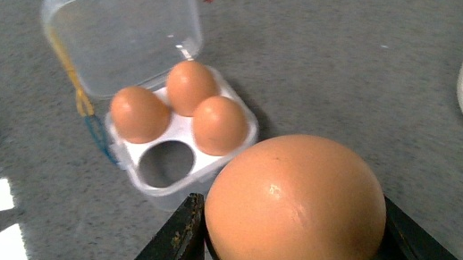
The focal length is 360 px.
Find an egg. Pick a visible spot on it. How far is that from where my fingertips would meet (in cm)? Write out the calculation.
Where the fingertips would meet: at (277, 204), depth ≈ 10.0 cm
Egg: at (295, 209), depth ≈ 7.5 cm
Ahead = object depth − fingertip depth = 7.5 − 10.0 = -2.5 cm
Right of the fingertips ≈ 0.2 cm
Down from the fingertips ≈ -0.5 cm
Total distance = √(ahead² + right² + down²) = √((-2.5)² + 0.2² + (-0.5)²) = 2.6 cm
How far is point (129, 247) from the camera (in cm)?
25.6
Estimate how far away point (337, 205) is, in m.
0.07
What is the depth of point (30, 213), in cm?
28.0
